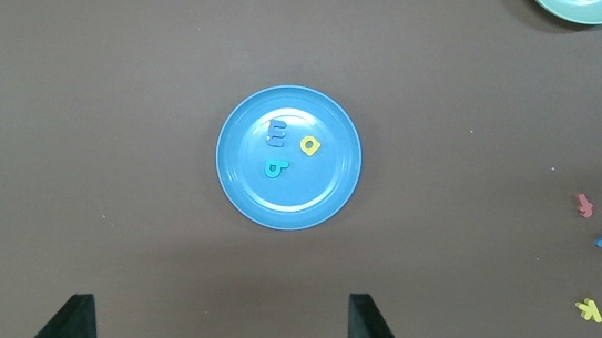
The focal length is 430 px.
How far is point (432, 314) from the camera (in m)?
0.604
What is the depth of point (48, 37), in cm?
62.6
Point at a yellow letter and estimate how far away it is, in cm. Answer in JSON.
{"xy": [310, 146], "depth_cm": 60.1}
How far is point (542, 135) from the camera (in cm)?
59.6
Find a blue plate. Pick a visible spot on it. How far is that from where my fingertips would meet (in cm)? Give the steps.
Where the fingertips would meet: pixel (223, 303), depth ≈ 16.4 cm
Blue plate: pixel (330, 186), depth ≈ 59.7 cm
Forward = object depth - fingertip depth = 59.7 - 16.4 = 43.3 cm
Right of the fingertips ≈ 12.2 cm
Down from the fingertips ≈ 0.1 cm
Distance = √(forward² + right² + down²) = √(43.3² + 12.2² + 0.1²) = 45.0 cm
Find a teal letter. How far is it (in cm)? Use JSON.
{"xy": [275, 167], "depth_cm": 60.3}
